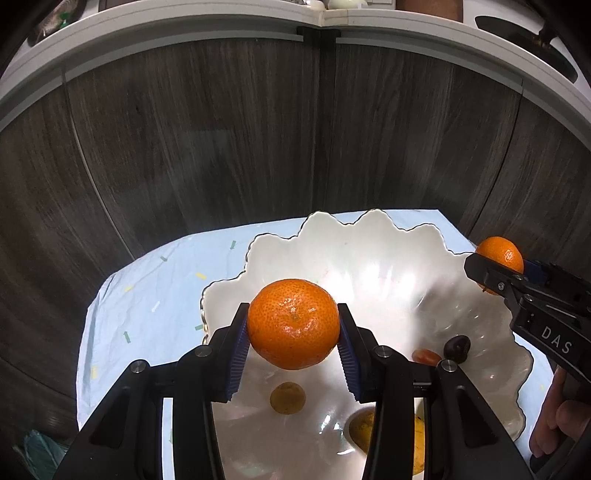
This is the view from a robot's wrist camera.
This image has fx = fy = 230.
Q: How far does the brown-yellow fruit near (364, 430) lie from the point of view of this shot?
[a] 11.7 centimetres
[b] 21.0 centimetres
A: [a]
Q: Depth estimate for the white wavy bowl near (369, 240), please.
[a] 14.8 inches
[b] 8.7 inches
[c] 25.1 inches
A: [b]
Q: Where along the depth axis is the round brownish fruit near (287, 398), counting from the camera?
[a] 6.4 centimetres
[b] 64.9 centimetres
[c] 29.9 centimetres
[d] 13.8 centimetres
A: [d]
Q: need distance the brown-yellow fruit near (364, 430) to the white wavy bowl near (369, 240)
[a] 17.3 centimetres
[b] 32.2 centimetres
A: [a]
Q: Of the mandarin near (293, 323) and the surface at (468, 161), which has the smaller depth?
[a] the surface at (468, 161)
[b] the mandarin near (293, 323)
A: [b]
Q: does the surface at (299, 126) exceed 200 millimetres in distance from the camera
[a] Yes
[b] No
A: [a]
